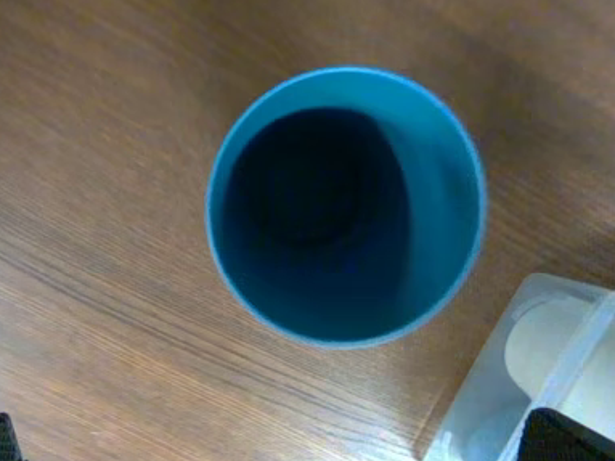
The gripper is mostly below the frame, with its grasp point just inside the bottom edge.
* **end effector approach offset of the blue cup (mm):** 243
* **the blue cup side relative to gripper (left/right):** right
